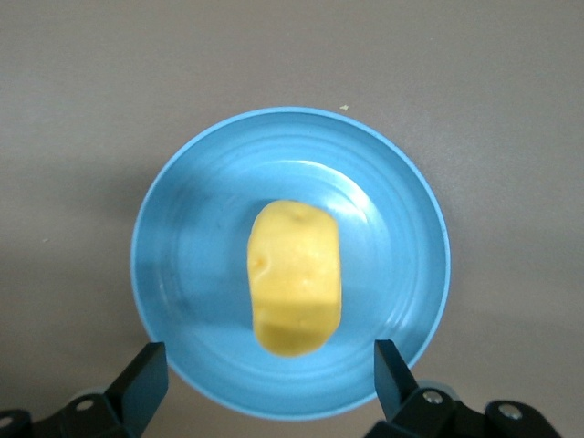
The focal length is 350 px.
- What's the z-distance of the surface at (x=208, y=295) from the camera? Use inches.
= 9.4
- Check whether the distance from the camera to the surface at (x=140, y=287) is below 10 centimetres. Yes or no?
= No
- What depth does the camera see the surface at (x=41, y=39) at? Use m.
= 0.234
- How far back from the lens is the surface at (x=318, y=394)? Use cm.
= 23.4
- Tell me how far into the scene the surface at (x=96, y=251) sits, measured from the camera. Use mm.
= 247
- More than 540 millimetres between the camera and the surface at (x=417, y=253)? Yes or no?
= No
